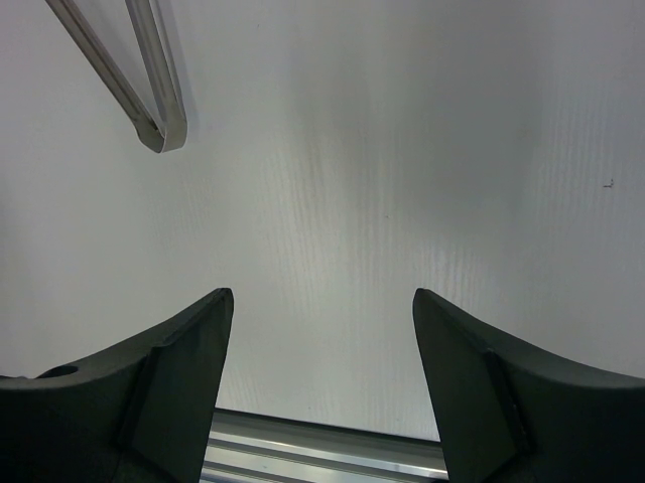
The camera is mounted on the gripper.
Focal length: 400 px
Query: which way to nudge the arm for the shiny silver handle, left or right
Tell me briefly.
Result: From what I can see, left.
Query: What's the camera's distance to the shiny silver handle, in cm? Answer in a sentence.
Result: It's 25.4 centimetres away.
